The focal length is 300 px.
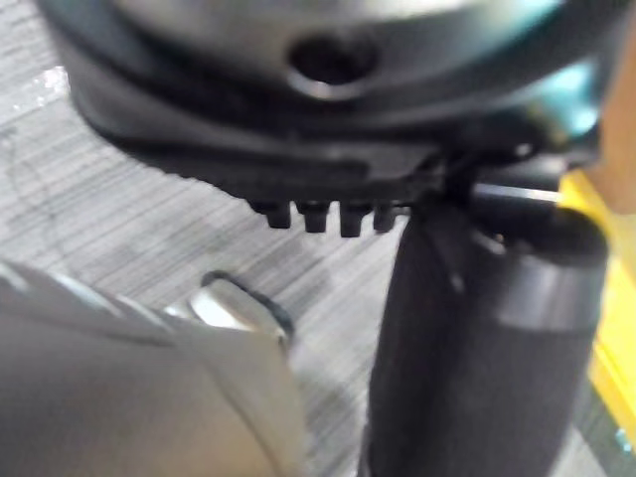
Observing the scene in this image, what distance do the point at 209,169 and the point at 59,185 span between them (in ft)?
2.123

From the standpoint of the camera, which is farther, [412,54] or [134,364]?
[134,364]

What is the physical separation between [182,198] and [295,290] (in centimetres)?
27.1

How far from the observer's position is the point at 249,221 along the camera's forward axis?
566 millimetres

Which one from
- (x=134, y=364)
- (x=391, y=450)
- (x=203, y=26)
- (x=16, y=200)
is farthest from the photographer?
(x=16, y=200)

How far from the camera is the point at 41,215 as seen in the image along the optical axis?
0.501 m

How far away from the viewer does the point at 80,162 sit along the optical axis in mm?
521

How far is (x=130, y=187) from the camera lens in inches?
21.03

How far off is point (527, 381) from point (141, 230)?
614mm

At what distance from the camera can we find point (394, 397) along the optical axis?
2.37 inches

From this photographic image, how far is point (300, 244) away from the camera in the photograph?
1.927 feet

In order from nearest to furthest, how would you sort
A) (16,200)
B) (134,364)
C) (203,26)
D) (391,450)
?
1. (203,26)
2. (391,450)
3. (134,364)
4. (16,200)

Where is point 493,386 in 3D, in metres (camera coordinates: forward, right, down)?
(0.045, 0.025, 0.020)

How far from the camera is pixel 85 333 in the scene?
0.264 ft

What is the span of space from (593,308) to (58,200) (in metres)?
0.696

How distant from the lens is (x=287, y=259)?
58.1 cm

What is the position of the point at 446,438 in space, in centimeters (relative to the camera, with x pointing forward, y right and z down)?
(5.1, 2.0, 3.1)

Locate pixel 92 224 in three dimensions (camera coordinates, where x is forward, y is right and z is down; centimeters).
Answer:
(51.6, -41.3, -5.5)

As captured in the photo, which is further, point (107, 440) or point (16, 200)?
point (16, 200)

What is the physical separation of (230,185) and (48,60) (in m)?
0.743

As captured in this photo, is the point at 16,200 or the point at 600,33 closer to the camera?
the point at 600,33

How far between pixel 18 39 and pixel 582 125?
84.1cm

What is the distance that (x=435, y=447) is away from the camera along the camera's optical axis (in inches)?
2.06
